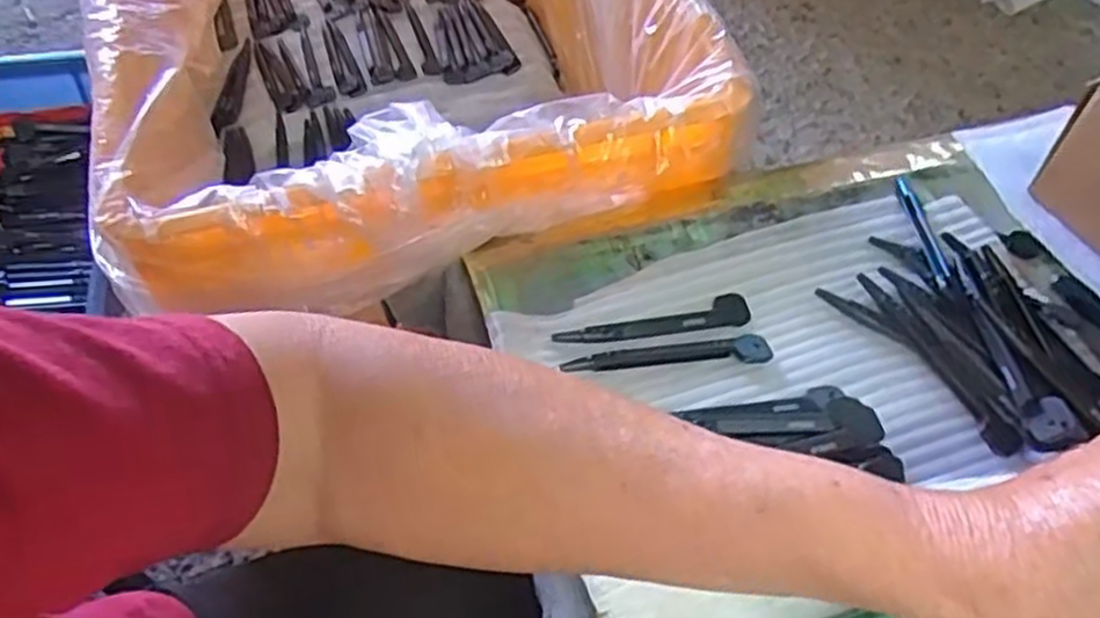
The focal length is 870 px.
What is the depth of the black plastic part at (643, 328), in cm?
41.2
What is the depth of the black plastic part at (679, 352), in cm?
40.3
